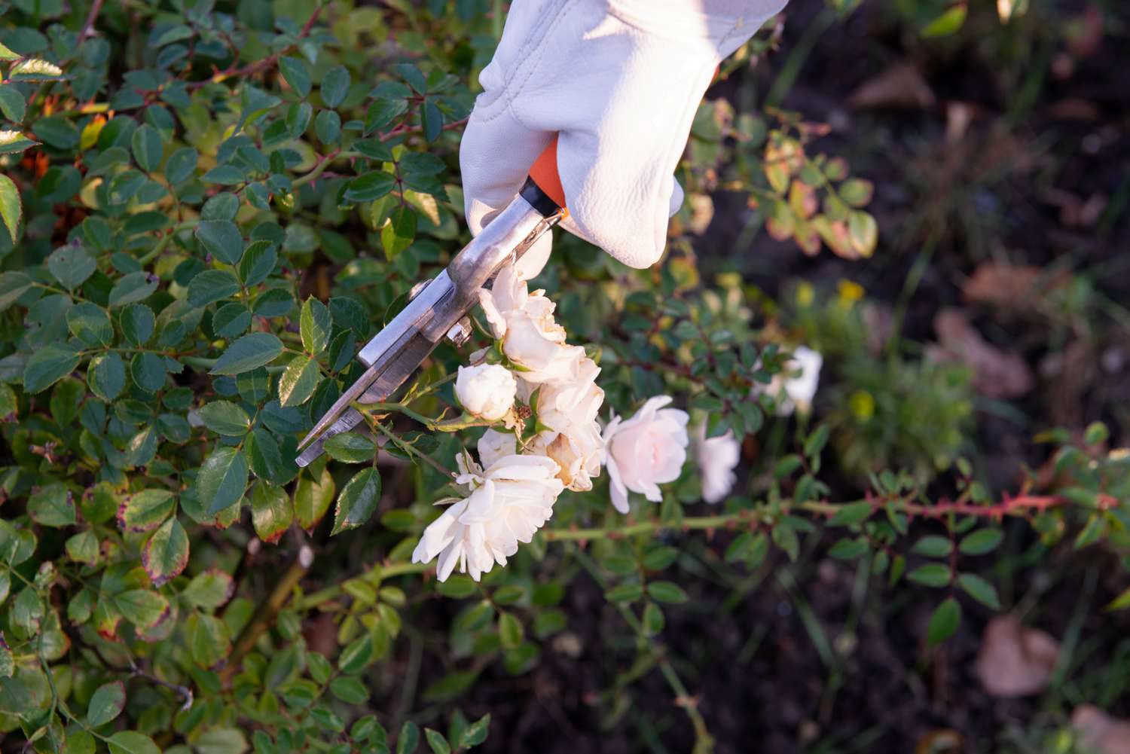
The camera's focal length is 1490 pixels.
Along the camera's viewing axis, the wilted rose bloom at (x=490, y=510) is 0.452 m out.
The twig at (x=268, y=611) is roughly 0.009 m across.
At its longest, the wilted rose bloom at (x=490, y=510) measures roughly 0.049 m.
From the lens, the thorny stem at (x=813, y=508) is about 0.601 m away.
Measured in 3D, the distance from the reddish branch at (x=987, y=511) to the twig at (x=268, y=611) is 0.292 m.
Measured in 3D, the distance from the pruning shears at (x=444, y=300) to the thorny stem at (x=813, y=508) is 0.201 m.
